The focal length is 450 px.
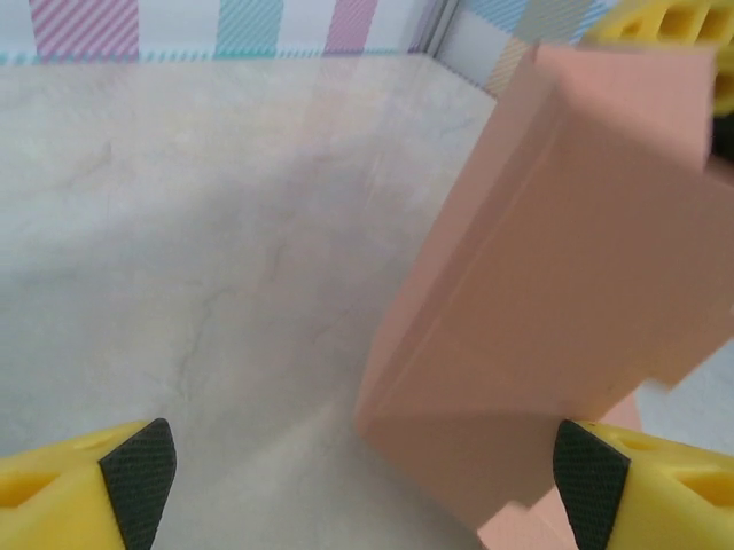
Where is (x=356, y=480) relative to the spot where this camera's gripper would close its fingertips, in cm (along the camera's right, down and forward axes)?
(-0.3, 5.6, 10.8)

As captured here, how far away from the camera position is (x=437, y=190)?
0.418 meters

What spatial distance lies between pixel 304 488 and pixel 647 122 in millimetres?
180

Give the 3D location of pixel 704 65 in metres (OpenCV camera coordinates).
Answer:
(0.071, -0.044, 0.093)

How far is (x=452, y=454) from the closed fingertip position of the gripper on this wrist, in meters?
0.039

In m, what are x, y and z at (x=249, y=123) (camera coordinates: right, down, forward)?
(-0.097, -0.134, 0.393)

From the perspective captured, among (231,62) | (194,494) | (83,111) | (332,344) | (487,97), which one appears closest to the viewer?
(194,494)

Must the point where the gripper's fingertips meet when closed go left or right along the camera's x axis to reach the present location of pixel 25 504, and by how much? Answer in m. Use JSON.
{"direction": "left", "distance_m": 0.046}

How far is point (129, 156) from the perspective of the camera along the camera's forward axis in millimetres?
306

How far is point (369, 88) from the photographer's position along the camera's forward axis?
0.544m

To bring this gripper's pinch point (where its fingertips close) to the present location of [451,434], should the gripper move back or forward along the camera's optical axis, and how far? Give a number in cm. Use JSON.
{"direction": "forward", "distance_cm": 2.4}

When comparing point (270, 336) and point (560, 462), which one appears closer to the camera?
point (560, 462)

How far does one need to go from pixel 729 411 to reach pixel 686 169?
14.14 inches

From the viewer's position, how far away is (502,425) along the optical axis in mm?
109

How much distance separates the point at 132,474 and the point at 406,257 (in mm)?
267

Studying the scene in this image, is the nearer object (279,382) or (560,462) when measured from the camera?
(560,462)

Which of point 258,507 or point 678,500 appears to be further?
point 258,507

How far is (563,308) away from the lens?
0.089 metres

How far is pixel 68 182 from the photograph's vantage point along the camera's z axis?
27.1cm

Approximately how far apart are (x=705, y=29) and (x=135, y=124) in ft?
1.126

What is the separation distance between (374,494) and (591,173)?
172 mm

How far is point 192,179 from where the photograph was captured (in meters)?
0.312

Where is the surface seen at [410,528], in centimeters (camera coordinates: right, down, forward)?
(2.1, 10.9, 19.4)

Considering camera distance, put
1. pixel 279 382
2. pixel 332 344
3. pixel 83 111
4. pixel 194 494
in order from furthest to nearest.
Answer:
pixel 83 111 → pixel 332 344 → pixel 279 382 → pixel 194 494

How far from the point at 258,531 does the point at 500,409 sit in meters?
0.120

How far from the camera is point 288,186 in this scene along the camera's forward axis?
1.131ft

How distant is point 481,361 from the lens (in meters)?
0.102
